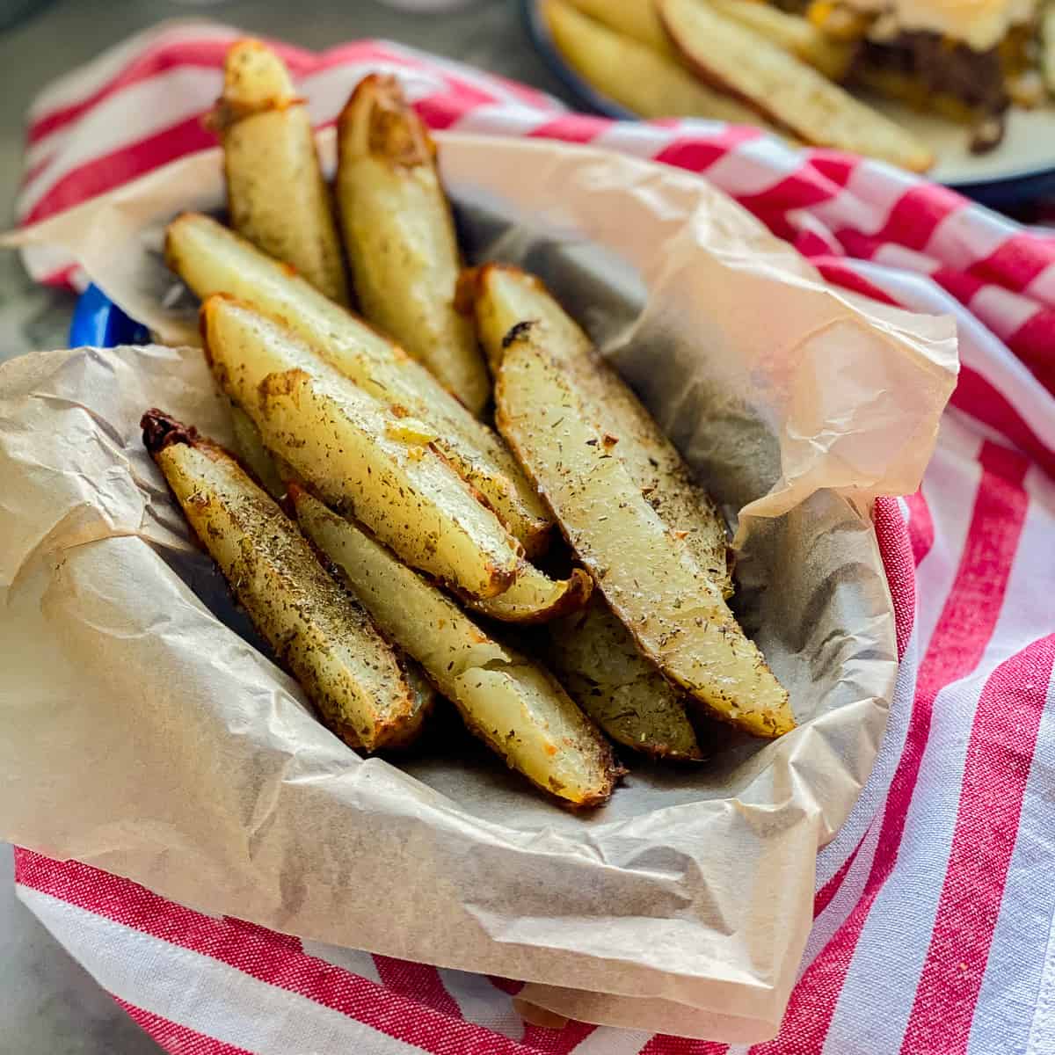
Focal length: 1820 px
End to end, the potato wedge at (631, 544) spans about 0.095 m.
The depth at the potato wedge at (631, 544) is 0.375 m.
